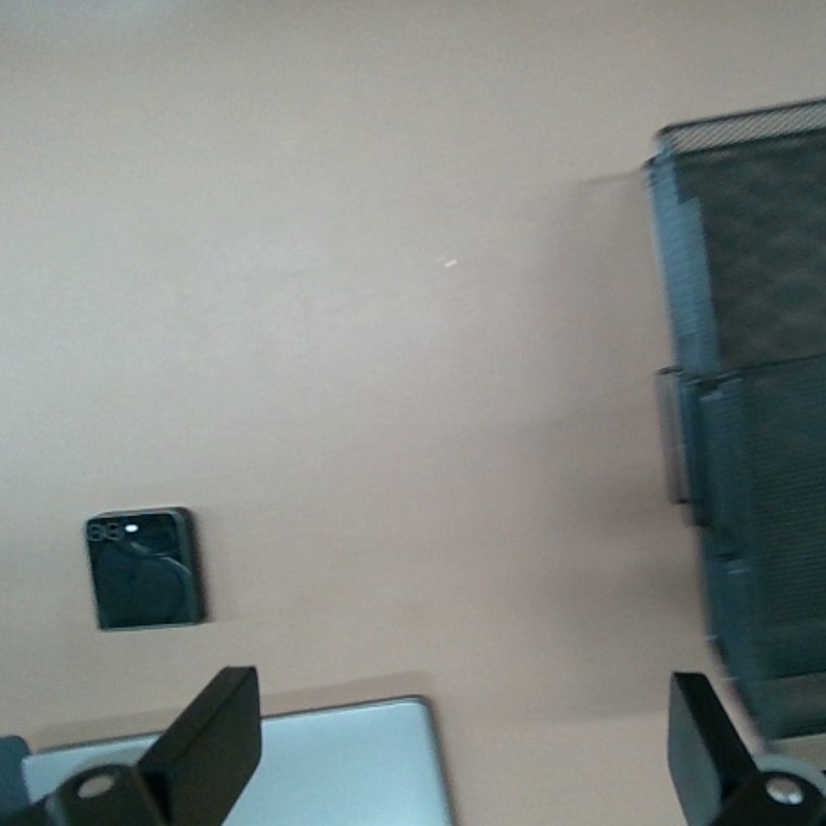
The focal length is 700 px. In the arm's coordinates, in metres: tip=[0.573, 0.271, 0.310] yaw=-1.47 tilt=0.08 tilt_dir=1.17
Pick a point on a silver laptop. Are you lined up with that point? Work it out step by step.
Silver laptop: at (345, 789)
Spot straight below the gripper: (527, 486)
Gap right in the image: about -0.135 m
Gap up in the image: about -0.221 m
Image right, in the arm's axes = (cos(yaw), sin(yaw)) = (cos(-1.47), sin(-1.47)) = (0.101, -0.995)
Image up, in the arm's axes = (-sin(yaw), cos(yaw)) = (0.995, 0.101)
Move = gap right * image right + gap up * image up = -0.135 * (0.101, -0.995) + (-0.221) * (0.995, 0.101) = (-0.234, 0.112) m
New position = tip + move = (0.573, 0.271) + (-0.234, 0.112) = (0.339, 0.383) m
Distance to move = sqrt((-0.234)^2 + 0.112^2) = 0.259 m
Lined up (within 0.02 m)? 0.259 >= 0.02, so no
